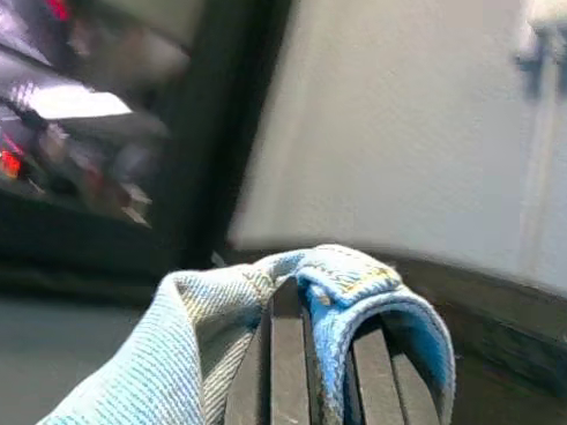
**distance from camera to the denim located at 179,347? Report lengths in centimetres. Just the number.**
8.1

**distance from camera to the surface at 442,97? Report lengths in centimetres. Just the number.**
53.8

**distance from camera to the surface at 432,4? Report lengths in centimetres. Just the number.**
57.8

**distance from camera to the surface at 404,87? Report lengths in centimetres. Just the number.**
58.5

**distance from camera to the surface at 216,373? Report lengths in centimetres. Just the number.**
8.9

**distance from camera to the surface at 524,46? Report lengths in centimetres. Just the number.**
46.9

